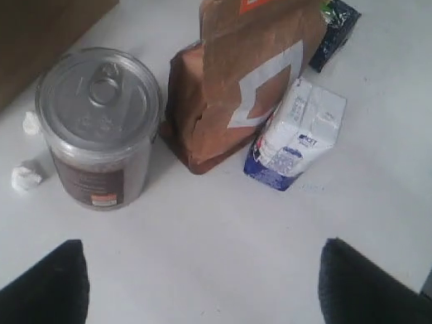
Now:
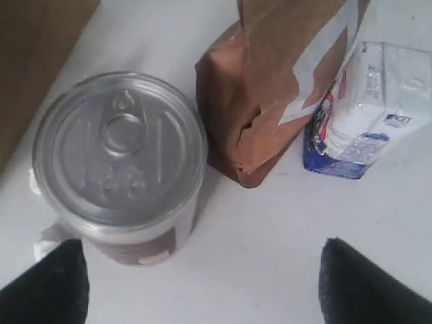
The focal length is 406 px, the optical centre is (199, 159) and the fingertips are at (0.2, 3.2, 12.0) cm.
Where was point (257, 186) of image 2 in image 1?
[202, 174]
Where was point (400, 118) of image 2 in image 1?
[309, 139]
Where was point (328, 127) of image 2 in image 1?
[263, 138]
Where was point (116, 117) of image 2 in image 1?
[102, 80]
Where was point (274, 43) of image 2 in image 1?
[226, 58]
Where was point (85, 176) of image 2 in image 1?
[69, 112]
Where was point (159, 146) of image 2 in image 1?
[127, 107]
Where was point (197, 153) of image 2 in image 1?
[152, 117]
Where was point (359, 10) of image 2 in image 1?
[304, 55]
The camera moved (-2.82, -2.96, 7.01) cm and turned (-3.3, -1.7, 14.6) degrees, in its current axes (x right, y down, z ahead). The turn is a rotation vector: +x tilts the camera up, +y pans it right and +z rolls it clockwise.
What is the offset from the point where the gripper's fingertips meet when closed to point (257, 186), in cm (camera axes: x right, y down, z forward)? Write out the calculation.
In image 1: (202, 174)
Lens distortion: small
Without the rotation = (202, 174) rotated by (3.3, 1.7, -14.6) degrees = (215, 148)
Disparity in x = 215 - 257 = -42 px
Pixels from centre = 215 - 199 = 16 px
Depth = (focal length × move right - pixels from centre × move ahead) / disparity = (406 × (-2.82) - 16 × 7.01) / (-42) = (-1144.92 - 112.16) / (-42) = -1257.08 / (-42) = 29.9 cm
Right of the camera = (x - centre x) × depth / focal length = (257 - 199) × 29.9 / 406 = 4.3 cm
Down from the camera = (y - centre y) × depth / focal length = (186 - 159) × 29.9 / 406 = 2.0 cm
Offset = (right, down, depth) - fingertips = (4.3, 2.0, 29.9) - (0.2, 3.2, 12.0) = (4.1, -1.2, 17.9) cm
Would the fingertips close on that exact spot? no
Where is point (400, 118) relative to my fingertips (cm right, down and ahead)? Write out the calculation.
In image 1: (309, 139)
Lens distortion: small
Without the rotation = (309, 139) rotated by (3.3, 1.7, -14.6) degrees = (311, 86)
Disparity in x = 311 - 400 = -89 px
Pixels from centre = 311 - 199 = 112 px
Depth = (focal length × move right - pixels from centre × move ahead) / disparity = (406 × (-2.82) - 112 × 7.01) / (-89) = (-1144.92 - 785.12) / (-89) = -1930.04 / (-89) = 21.7 cm
Right of the camera = (x - centre x) × depth / focal length = (400 - 199) × 21.7 / 406 = 10.7 cm
Down from the camera = (y - centre y) × depth / focal length = (118 - 159) × 21.7 / 406 = -2.2 cm
Offset = (right, down, depth) - fingertips = (10.7, -2.2, 21.7) - (0.2, 3.2, 12.0) = (10.5, -5.4, 9.7) cm
Would the fingertips close on that exact spot? no
